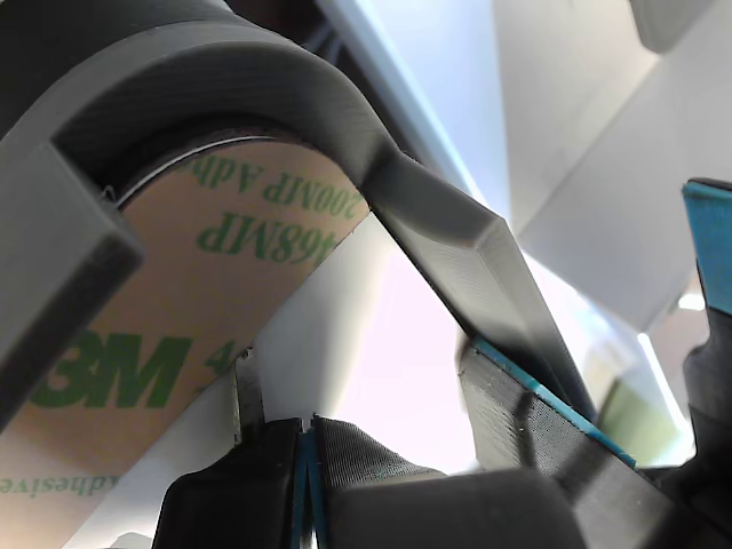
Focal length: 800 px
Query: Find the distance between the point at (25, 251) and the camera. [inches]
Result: 2.8 inches
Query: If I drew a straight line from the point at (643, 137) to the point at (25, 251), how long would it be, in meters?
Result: 0.306 meters
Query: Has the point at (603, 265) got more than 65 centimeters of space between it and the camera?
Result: No
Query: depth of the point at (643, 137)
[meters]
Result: 0.329 meters
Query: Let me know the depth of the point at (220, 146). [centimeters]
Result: 8.9 centimeters
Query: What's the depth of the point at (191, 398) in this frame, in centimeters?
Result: 10.9 centimeters
